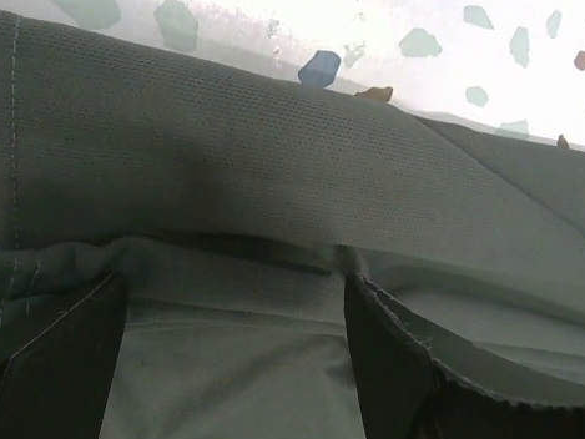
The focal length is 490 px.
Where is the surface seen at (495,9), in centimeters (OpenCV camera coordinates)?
(7.3, -7.6, 17.6)

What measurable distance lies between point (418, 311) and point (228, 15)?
0.131 meters

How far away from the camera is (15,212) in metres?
0.128

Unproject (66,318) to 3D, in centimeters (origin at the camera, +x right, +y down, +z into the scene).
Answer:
(-4.8, 2.1, 10.0)

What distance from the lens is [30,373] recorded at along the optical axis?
83mm

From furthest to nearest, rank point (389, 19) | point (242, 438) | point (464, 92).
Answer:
point (242, 438), point (464, 92), point (389, 19)

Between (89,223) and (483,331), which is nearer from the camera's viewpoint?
(89,223)

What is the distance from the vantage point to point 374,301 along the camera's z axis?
11.8 centimetres

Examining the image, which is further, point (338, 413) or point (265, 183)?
point (338, 413)

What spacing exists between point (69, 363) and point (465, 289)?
159 millimetres

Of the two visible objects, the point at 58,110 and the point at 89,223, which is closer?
the point at 58,110

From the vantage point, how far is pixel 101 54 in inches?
4.71

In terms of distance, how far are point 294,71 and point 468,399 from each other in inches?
4.65

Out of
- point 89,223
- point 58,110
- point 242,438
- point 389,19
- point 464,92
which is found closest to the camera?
point 58,110

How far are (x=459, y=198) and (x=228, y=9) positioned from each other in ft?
0.329

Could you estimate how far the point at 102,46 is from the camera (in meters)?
0.120

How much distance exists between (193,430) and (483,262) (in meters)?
0.133

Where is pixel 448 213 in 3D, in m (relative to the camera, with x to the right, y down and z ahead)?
(0.054, -0.002, 0.173)

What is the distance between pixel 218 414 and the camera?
0.199 metres

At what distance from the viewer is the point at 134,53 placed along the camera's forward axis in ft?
0.403

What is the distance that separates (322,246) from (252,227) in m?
0.026

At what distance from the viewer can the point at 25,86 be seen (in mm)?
115

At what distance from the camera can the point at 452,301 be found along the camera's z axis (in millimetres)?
205
